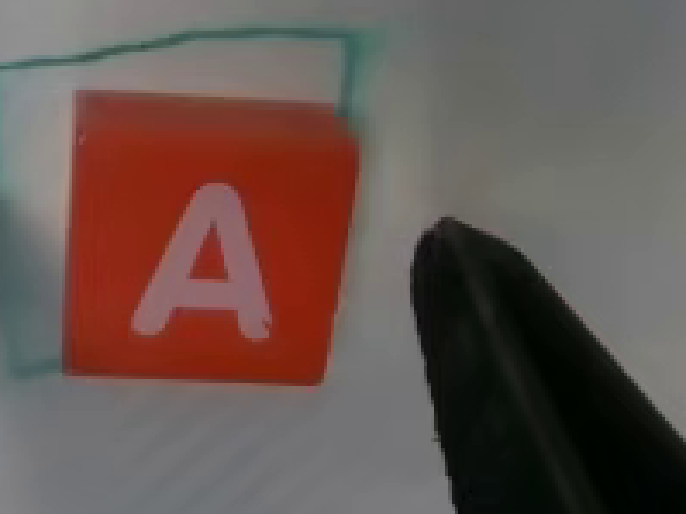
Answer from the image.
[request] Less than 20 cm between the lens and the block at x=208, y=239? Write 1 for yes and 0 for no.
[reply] 1
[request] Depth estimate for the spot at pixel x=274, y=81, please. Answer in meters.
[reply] approximately 0.129 m
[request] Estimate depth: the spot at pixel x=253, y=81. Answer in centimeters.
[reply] approximately 12.8 cm
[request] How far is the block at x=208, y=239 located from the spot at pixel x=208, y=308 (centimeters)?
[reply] approximately 0.8 cm
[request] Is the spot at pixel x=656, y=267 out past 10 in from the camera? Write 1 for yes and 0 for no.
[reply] 0
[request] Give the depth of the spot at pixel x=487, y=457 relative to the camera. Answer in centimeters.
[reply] approximately 10.9 cm
